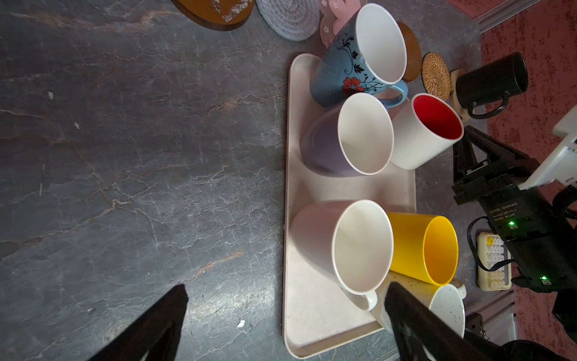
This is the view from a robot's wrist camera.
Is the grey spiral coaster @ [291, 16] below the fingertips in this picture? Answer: no
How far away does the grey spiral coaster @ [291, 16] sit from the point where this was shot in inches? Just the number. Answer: 11.4
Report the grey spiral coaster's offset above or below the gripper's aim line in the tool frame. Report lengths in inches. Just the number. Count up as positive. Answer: +6.0
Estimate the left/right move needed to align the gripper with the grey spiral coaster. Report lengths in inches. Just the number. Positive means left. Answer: -0.3
